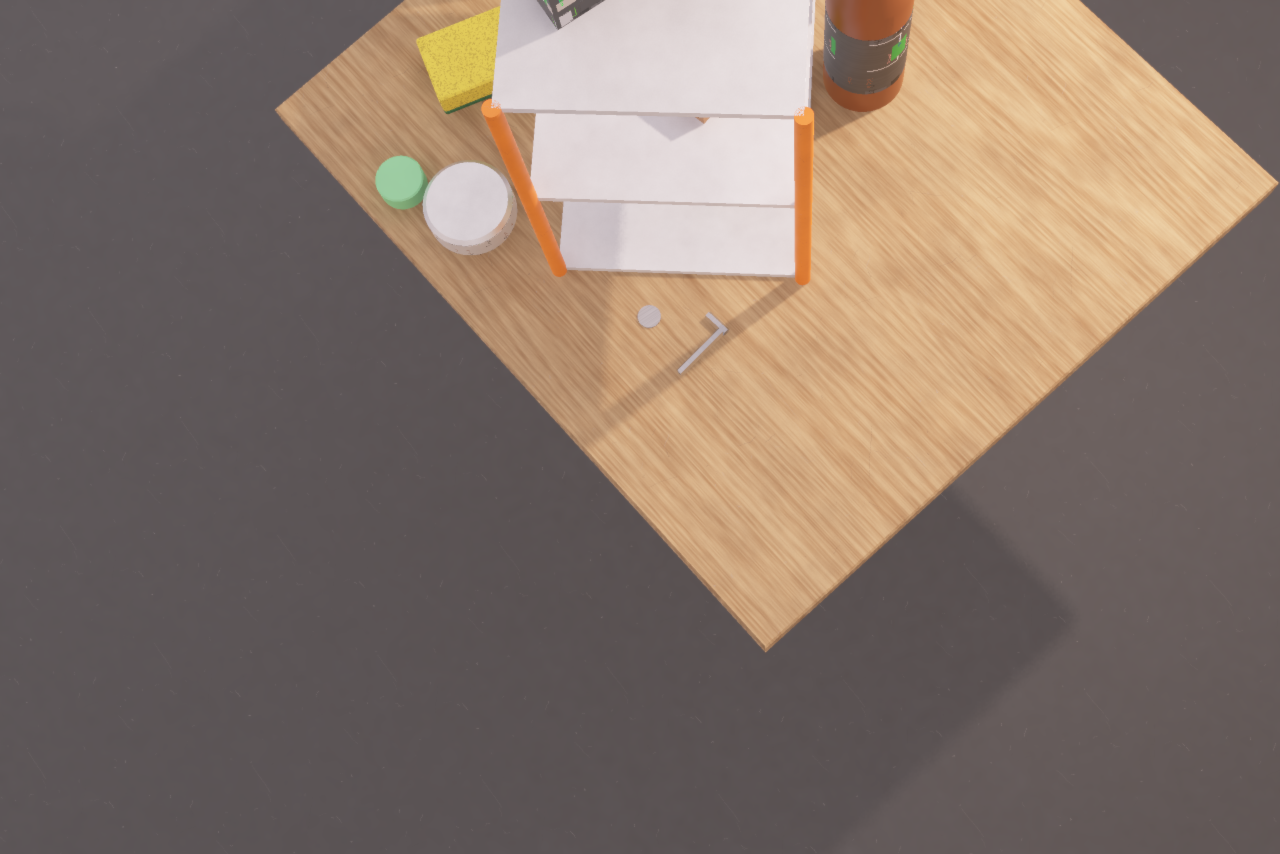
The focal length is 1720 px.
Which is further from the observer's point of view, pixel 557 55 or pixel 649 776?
pixel 649 776

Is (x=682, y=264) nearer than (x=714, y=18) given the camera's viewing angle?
No

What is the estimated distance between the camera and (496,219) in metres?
1.588

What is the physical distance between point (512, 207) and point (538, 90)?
1.147 feet

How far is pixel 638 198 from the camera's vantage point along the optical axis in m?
1.417

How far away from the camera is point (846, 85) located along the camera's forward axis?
61.83 inches

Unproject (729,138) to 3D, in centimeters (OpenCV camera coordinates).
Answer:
(7.4, -23.9, 142.2)

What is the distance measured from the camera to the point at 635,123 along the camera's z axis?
1.432 meters

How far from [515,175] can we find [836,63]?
0.354 meters

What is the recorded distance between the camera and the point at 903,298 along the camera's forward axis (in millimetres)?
1572

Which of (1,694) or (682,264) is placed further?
(1,694)

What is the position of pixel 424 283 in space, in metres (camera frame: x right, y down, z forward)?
(-0.302, -0.201, 2.404)

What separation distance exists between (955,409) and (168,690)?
124.6cm

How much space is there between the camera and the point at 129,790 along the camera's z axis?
227.7cm

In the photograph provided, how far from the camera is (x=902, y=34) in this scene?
1.488 m

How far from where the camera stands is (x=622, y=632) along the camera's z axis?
226.7 cm

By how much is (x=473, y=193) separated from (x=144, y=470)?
985 mm
